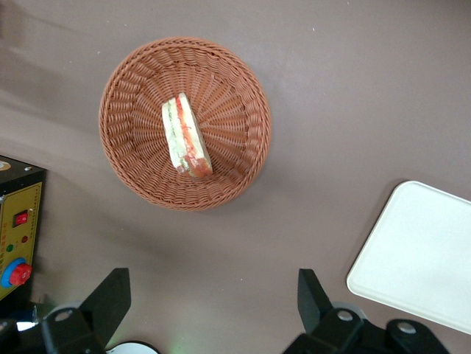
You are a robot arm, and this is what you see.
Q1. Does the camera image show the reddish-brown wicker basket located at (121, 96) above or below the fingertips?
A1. Above

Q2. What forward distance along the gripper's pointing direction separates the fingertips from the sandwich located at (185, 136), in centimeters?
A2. 30.4 centimeters

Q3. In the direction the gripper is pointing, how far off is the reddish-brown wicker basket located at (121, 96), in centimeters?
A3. 36.3 centimeters

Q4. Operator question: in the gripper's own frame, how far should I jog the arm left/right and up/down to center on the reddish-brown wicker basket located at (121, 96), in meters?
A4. Left: 0.188 meters; up: 0.142 meters

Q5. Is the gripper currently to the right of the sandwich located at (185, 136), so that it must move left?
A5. Yes

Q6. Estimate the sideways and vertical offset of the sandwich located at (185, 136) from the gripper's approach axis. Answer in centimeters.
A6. Left: 6.8 centimeters; up: 7.3 centimeters

